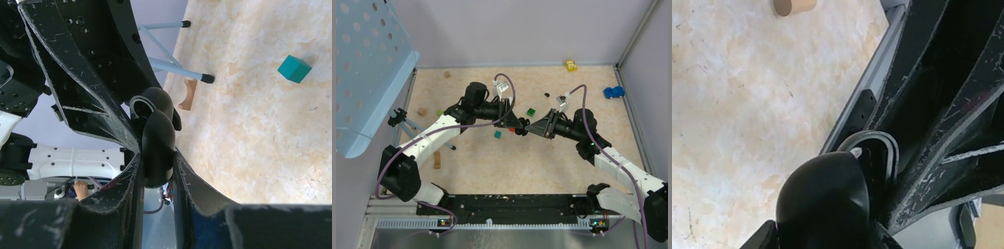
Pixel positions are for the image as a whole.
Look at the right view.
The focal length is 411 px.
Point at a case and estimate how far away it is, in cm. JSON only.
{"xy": [823, 235], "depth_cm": 13.0}
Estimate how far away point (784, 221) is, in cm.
13.3
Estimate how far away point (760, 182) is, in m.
0.436
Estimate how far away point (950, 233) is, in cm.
90.1
